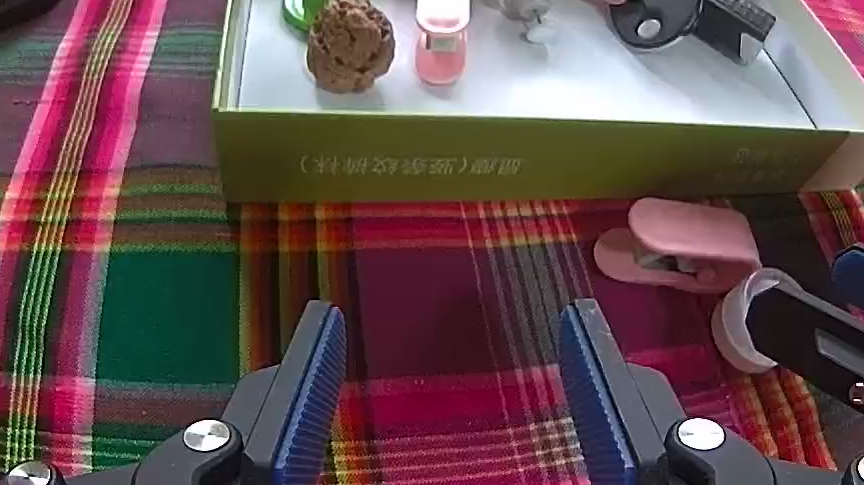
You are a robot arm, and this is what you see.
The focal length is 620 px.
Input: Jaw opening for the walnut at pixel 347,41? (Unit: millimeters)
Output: around 27 mm
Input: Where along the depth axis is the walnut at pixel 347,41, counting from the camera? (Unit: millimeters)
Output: around 177 mm
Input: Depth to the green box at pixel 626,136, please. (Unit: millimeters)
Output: around 164 mm
